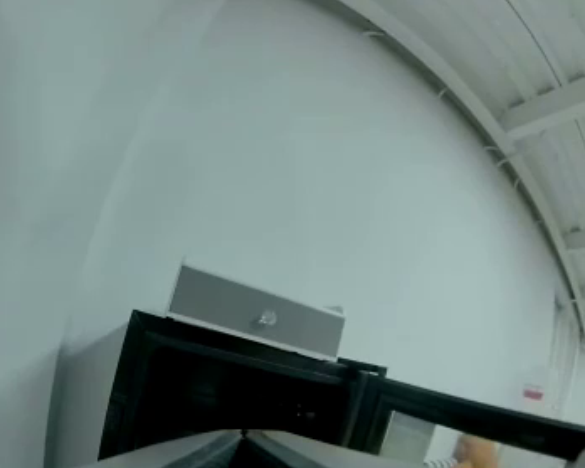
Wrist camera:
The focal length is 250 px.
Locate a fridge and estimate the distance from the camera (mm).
[217, 391], 289mm
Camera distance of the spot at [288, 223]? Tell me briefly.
From the viewpoint of this photo, the spot at [288, 223] is 783mm away.
